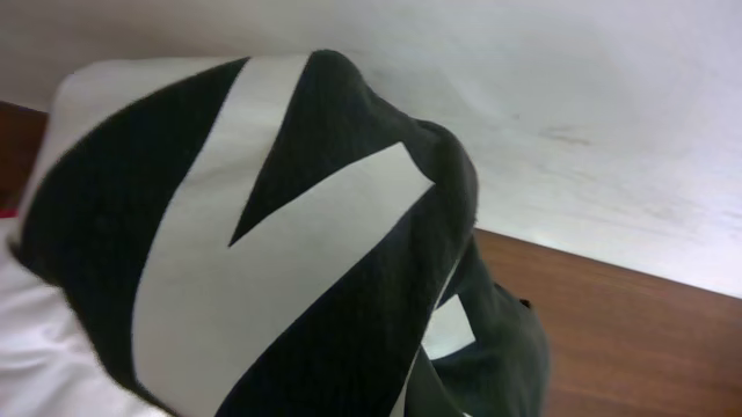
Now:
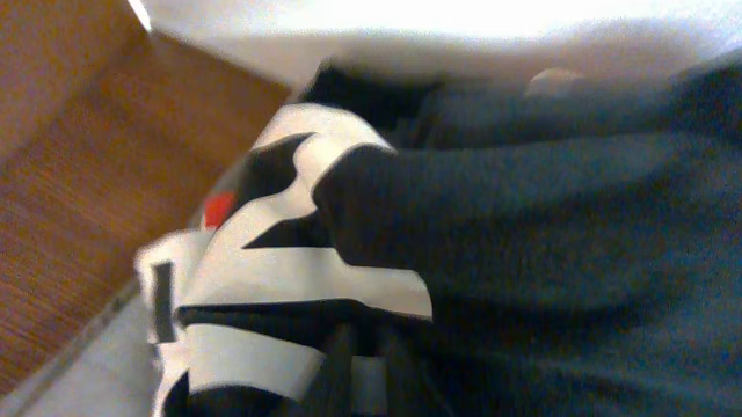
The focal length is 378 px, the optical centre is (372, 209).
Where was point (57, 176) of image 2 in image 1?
out of view
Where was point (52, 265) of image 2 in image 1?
out of view
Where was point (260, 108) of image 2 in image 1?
[39, 140]
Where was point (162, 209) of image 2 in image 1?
out of view
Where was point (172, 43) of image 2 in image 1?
out of view
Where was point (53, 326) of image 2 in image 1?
out of view
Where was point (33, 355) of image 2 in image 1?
out of view
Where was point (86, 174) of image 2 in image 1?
out of view
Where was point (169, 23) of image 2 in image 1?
out of view
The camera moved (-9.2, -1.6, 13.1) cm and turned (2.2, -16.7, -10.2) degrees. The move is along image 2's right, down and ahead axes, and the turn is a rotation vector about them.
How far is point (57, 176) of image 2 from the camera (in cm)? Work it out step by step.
In image 1: out of view, so can't triangulate
Depth ≈ 24.2 cm
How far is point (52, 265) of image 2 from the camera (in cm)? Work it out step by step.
In image 1: out of view, so can't triangulate
Depth ≈ 22.0 cm
